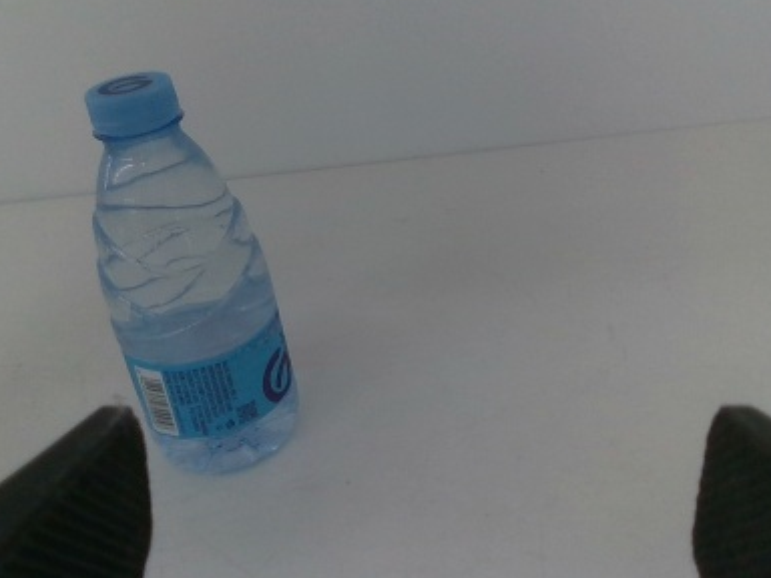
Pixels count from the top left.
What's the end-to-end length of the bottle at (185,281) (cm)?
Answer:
16.5 cm
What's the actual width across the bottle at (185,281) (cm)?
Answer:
6.1 cm
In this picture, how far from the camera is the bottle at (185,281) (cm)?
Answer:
34.1 cm
